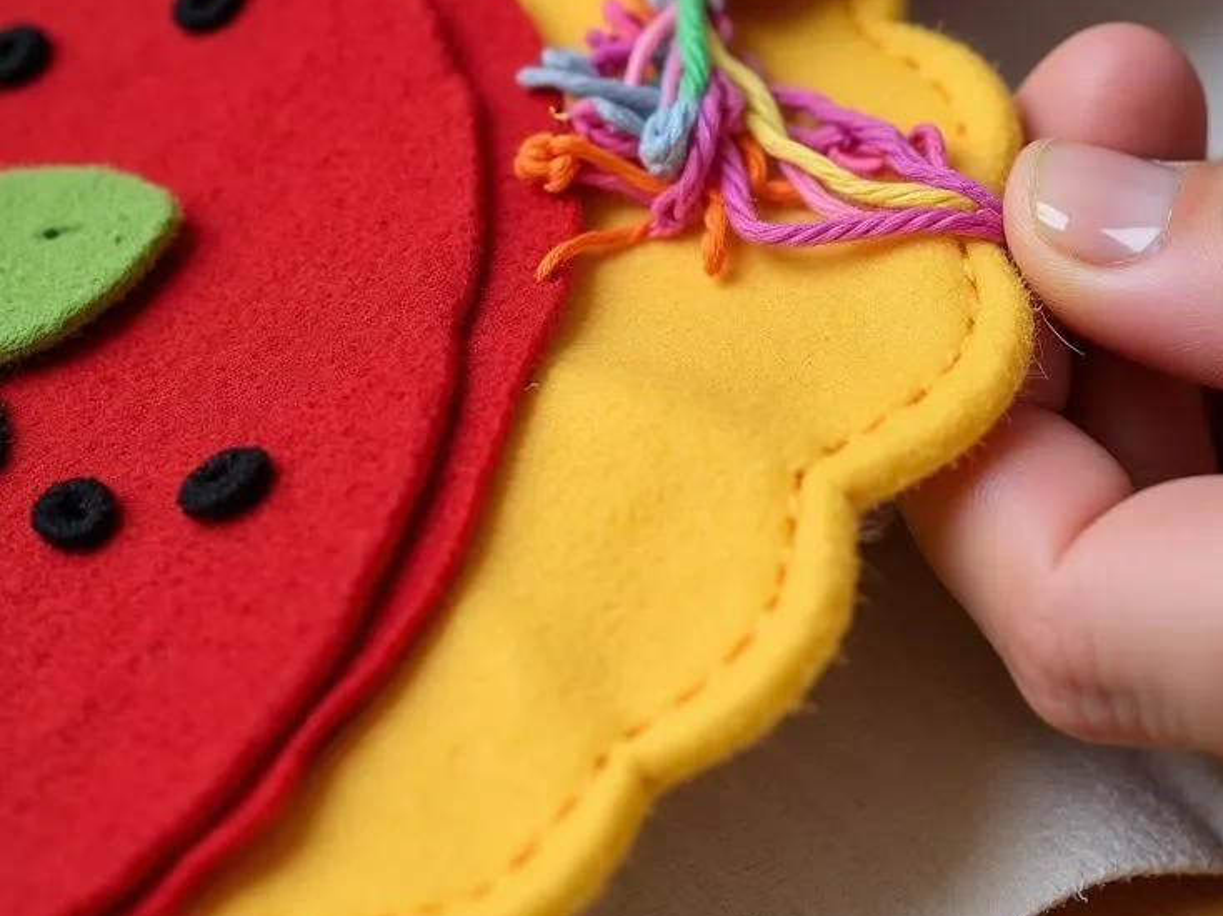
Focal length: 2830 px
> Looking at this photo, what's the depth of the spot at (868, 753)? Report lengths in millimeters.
It's roughly 280 millimeters from the lens.
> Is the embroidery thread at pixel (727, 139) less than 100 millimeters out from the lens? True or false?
False
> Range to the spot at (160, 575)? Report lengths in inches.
The camera is 10.0 inches from the spot at (160, 575).
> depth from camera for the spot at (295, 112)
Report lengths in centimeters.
That's 28.7 centimeters.
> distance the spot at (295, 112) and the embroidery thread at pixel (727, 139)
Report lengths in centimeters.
~4.4 centimeters
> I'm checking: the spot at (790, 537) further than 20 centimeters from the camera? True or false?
True
